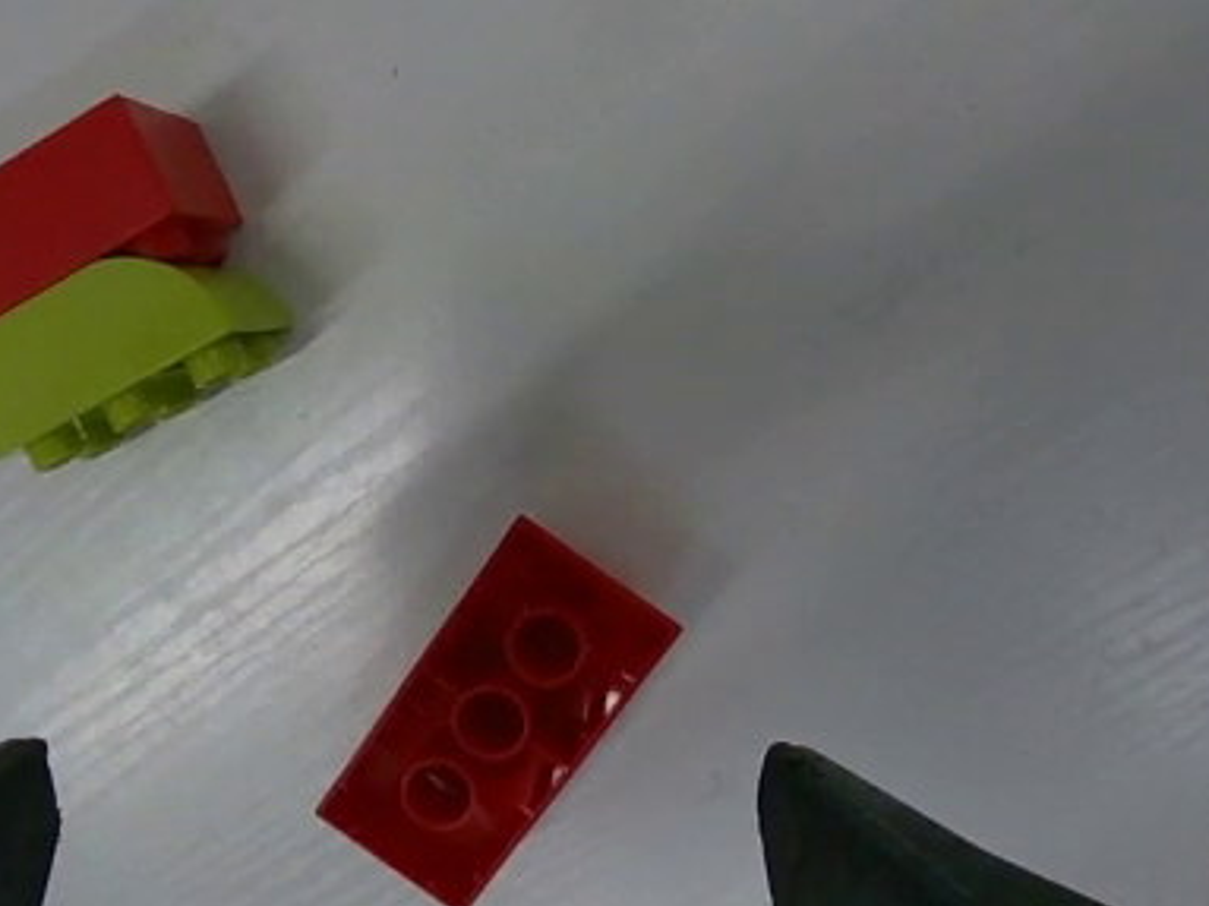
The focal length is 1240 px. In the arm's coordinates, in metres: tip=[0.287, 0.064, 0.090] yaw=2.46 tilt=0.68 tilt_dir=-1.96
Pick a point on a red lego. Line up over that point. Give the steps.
Red lego: pixel (544, 645)
Where the gripper would land: (491, 665)
Gap right in the image ≈ 0.008 m
Gap up in the image ≈ 0.004 m
Image right, in the arm's axes = (cos(yaw), sin(yaw)) = (cos(2.46), sin(2.46)) = (-0.777, 0.630)
Image up, in the arm's axes = (-sin(yaw), cos(yaw)) = (-0.630, -0.777)
Move = gap right × image right + gap up × image up = 0.008 × (-0.777, 0.630) + 0.004 × (-0.630, -0.777) = (-0.009, 0.002) m
New position = tip + move = (0.287, 0.064) + (-0.009, 0.002) = (0.278, 0.066) m
Distance to move = √((-0.009)² + 0.002²) = 0.009 m
Already lined up (within 0.02 m)? 0.009 < 0.02, so yes
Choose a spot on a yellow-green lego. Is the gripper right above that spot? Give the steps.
Yellow-green lego: pixel (131, 342)
Where the gripper would land: (491, 665)
Gap right in the image ≈ -0.054 m
Gap up in the image ≈ 0.051 m
Image right, in the arm's axes = (cos(yaw), sin(yaw)) = (cos(2.46), sin(2.46)) = (-0.777, 0.630)
Image up, in the arm's axes = (-sin(yaw), cos(yaw)) = (-0.630, -0.777)
Move = gap right × image right + gap up × image up = -0.054 × (-0.777, 0.630) + 0.051 × (-0.630, -0.777) = (0.010, -0.074) m
New position = tip + move = (0.287, 0.064) + (0.010, -0.074) = (0.297, -0.010) m
Distance to move = √(0.010² + (-0.074)²) = 0.075 m
Lined up (within 0.02 m)? 0.075 ≥ 0.02, so no
